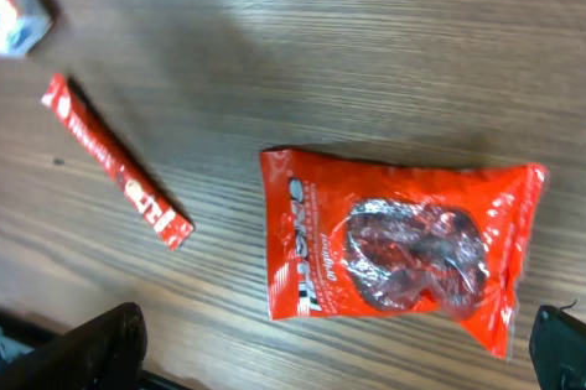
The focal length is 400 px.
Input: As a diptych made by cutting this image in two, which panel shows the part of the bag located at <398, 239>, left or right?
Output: right
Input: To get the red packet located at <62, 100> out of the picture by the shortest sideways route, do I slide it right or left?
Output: left
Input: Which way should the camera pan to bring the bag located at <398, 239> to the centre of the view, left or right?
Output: right
